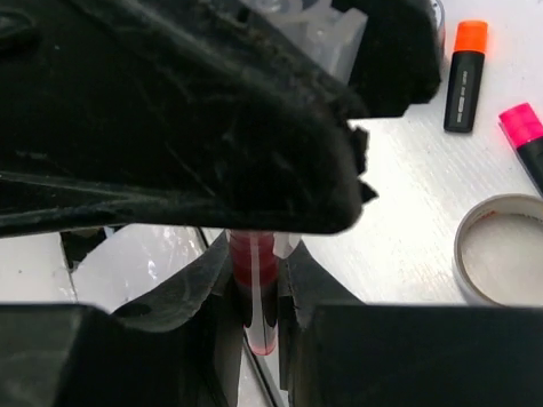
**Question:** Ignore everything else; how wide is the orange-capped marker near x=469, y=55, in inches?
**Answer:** 1 inch

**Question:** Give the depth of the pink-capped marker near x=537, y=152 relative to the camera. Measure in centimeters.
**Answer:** 35 centimeters

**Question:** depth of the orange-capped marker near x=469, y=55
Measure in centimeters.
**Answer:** 39 centimeters

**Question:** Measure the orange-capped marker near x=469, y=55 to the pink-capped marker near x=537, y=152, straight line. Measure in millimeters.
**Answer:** 104 millimeters

